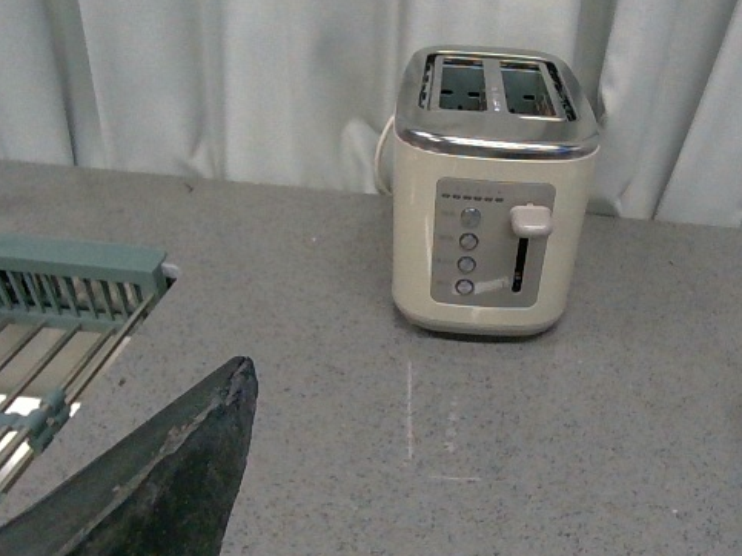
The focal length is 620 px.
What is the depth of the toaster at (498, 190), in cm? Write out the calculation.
Physical span ≈ 14.2 cm
Edge pixels: (394, 190), (589, 190)
Span in pixels = 589 - 394 = 195 px
Distance from the camera = focal length * physical span / span in pixels = 620 * 14.2 / 195 = 45.1 cm
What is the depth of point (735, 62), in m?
0.591
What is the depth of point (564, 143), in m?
0.414
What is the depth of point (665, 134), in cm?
66.8
